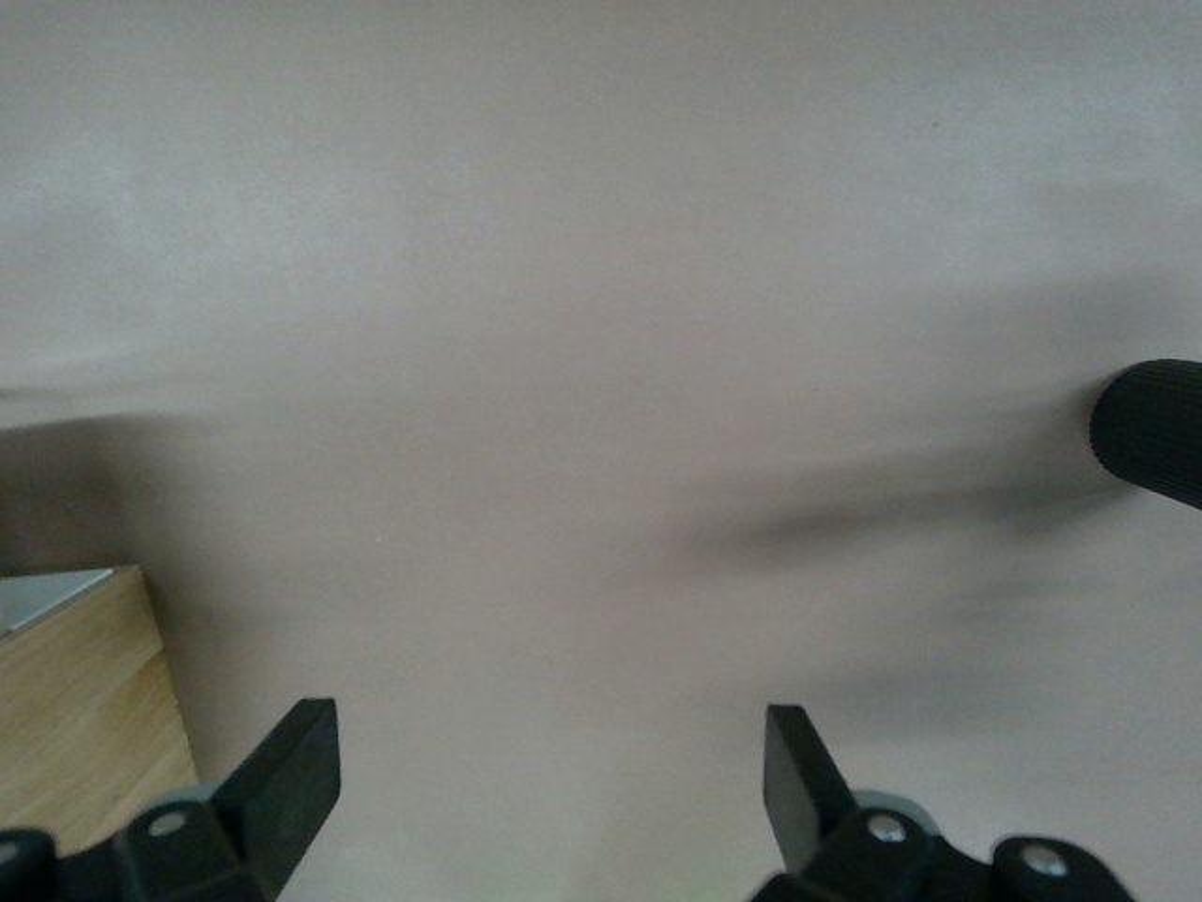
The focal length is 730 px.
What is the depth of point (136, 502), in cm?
56.9
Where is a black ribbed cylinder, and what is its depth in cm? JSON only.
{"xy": [1146, 423], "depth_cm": 49.7}
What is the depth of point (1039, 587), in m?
0.584
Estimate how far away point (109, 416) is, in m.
0.552
